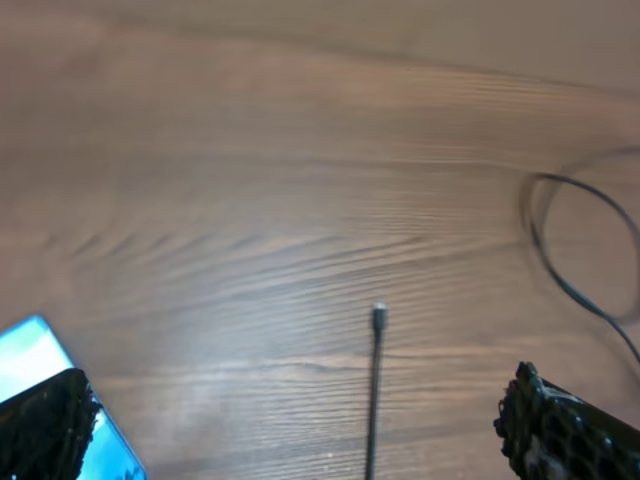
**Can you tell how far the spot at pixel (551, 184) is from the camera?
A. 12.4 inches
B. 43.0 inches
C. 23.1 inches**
C. 23.1 inches

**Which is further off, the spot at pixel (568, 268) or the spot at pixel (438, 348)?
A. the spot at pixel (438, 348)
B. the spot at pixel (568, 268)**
B. the spot at pixel (568, 268)

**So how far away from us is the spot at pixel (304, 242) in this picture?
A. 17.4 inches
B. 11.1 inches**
A. 17.4 inches

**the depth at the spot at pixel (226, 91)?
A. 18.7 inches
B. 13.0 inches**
A. 18.7 inches

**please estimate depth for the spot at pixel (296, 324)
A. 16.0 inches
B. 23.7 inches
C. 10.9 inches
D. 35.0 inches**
A. 16.0 inches

